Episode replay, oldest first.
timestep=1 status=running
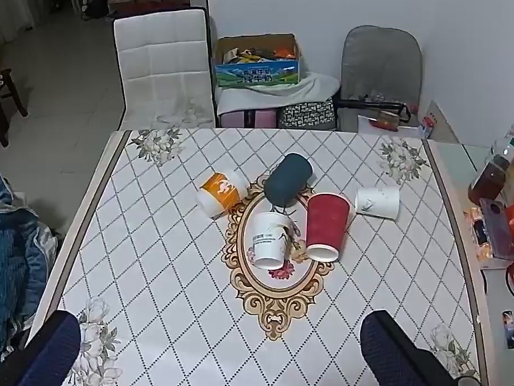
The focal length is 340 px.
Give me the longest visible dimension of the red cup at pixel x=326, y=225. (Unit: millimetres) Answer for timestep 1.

133

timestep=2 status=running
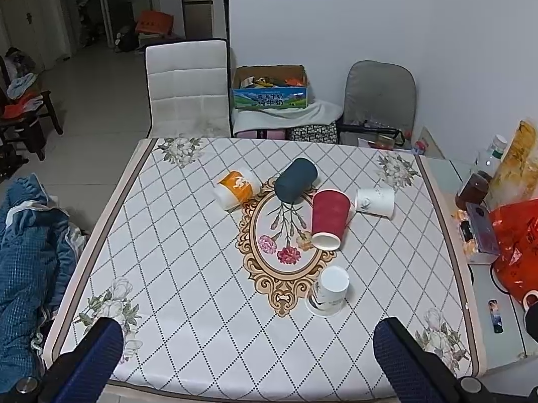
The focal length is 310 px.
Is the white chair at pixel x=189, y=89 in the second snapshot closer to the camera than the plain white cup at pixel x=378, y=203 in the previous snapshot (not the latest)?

No.

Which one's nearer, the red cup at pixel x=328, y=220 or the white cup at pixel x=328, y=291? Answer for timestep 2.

white cup

